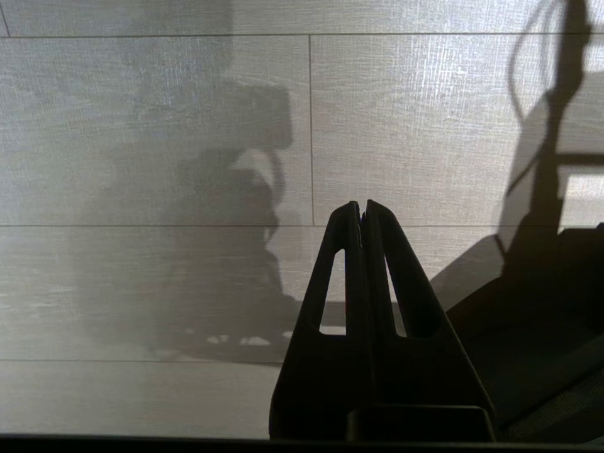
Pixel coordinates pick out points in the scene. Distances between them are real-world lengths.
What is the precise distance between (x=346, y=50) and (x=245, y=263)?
0.849 feet

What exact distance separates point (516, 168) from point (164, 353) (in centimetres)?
49.0

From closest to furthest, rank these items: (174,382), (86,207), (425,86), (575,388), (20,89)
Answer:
(575,388) < (425,86) < (20,89) < (86,207) < (174,382)

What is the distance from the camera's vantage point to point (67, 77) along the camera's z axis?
0.423 m

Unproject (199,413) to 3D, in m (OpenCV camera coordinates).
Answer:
(-0.148, 0.271, 0.595)

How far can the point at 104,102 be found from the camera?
0.429 meters

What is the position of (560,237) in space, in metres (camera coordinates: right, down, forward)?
(0.295, 0.012, 0.447)

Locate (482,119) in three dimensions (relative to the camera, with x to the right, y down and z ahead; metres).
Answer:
(0.183, -0.109, 0.405)

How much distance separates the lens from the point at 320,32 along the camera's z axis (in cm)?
38.7

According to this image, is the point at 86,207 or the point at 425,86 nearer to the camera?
the point at 425,86

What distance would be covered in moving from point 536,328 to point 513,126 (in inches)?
9.77

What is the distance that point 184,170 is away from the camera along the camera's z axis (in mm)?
450

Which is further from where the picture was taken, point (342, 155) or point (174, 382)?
point (174, 382)

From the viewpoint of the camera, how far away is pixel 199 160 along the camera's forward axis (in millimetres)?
445

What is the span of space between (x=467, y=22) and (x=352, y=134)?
0.147 metres

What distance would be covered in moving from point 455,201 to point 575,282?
0.608 ft

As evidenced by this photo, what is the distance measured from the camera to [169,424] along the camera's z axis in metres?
0.610

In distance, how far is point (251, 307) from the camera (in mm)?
515

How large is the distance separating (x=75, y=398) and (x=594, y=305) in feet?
2.296

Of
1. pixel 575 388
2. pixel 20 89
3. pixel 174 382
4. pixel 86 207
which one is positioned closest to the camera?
pixel 575 388

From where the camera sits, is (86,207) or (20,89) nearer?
(20,89)

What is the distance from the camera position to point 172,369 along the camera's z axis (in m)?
0.565

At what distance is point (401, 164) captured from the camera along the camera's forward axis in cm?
43.0
